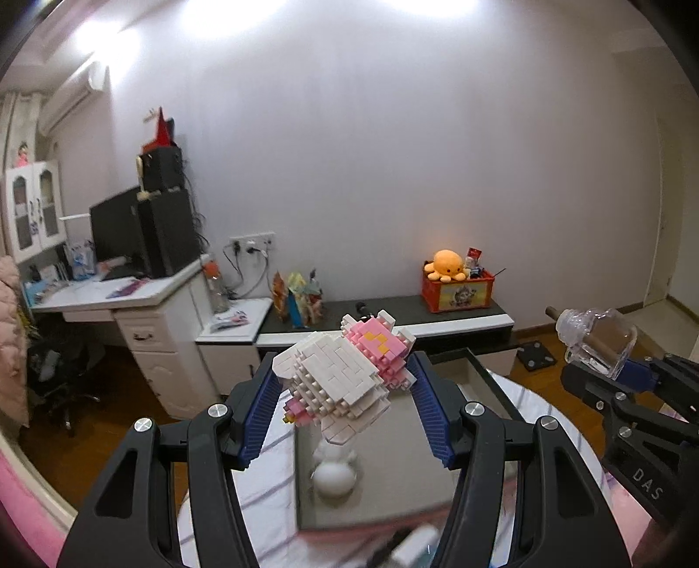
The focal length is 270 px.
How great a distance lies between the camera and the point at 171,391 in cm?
101.3

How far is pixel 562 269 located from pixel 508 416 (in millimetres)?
1649

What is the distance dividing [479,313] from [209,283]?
1313 mm

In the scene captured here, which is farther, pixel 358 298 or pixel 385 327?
pixel 358 298

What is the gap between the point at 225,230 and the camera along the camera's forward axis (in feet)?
4.133

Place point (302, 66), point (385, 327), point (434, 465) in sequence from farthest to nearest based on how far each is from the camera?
point (302, 66), point (434, 465), point (385, 327)

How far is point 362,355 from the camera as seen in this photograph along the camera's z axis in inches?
3.82

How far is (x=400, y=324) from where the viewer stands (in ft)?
3.760

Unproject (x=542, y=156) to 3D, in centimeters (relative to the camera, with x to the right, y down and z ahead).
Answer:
(112.7, -74.1, 107.5)

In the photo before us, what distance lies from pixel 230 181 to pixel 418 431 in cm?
128.5

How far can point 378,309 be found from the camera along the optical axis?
1.273m

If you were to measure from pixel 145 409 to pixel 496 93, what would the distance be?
261.9 centimetres

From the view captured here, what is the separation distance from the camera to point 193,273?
3.649 feet

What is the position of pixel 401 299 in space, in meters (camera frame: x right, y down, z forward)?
(0.298, 0.062, 1.357)

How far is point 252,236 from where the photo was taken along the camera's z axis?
1.272 meters

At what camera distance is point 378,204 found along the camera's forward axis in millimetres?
1221

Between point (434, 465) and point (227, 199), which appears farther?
point (227, 199)
